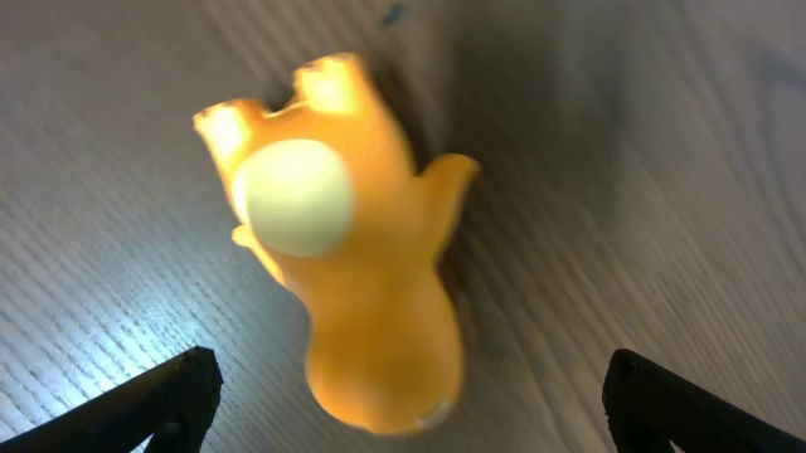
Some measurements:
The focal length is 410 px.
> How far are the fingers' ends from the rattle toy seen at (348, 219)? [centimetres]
Distance is 5.8 centimetres.
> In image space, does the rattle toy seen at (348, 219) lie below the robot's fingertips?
No.
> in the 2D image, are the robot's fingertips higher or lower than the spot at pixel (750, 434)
The robot's fingertips are higher in the 2D image.
